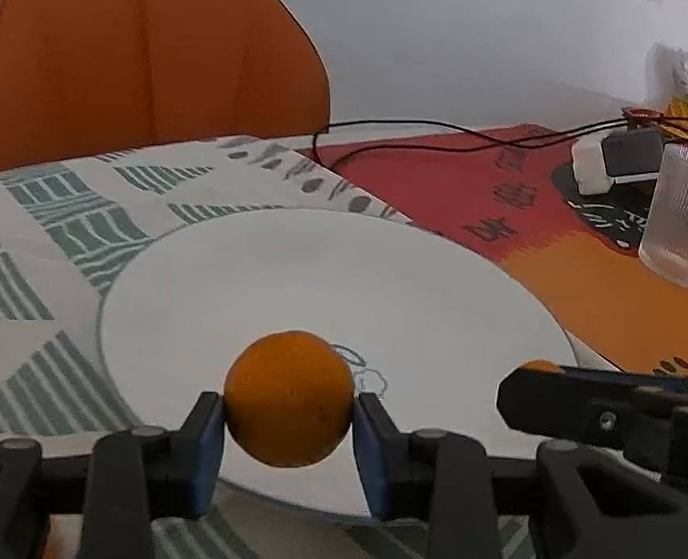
Q: Depth to point [43, 160], please.
A: The camera is 564 mm from point [43, 160].
Q: Which of point [134, 208] or point [594, 73] is the shorter distance from the camera?
A: Point [134, 208].
Q: At what distance from the camera does point [117, 79] appear?
A: Somewhere near 654 mm.
Q: Could you estimate how far point [50, 150] is from the camera?
A: The depth is 572 mm.
